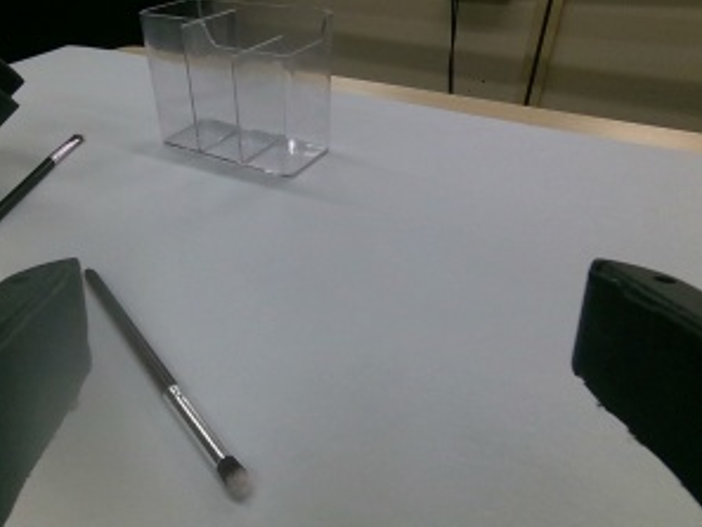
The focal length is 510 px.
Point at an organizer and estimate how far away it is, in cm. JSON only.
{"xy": [239, 53], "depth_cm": 32.4}
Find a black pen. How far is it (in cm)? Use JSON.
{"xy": [57, 154], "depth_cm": 40.1}
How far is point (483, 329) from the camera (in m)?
0.23
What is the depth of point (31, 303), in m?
0.07
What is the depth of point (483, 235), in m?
0.29
